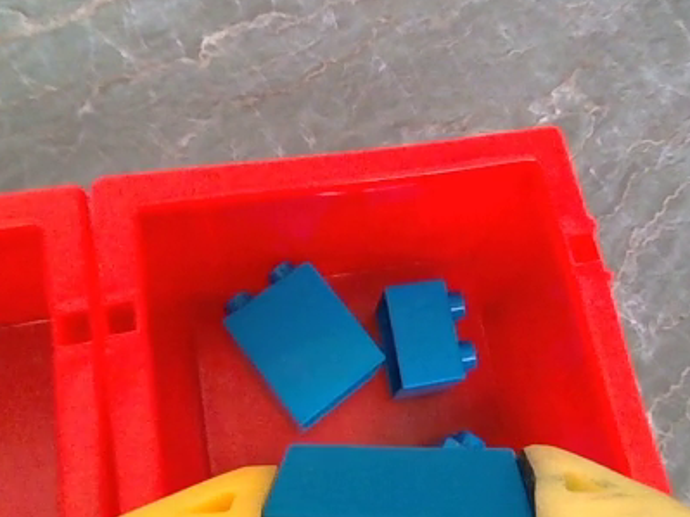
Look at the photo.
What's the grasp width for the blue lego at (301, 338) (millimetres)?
31
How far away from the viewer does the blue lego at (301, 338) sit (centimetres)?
20
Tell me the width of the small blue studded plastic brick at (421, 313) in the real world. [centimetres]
2
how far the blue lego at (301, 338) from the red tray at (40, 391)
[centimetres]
9
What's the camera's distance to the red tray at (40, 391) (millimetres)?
213
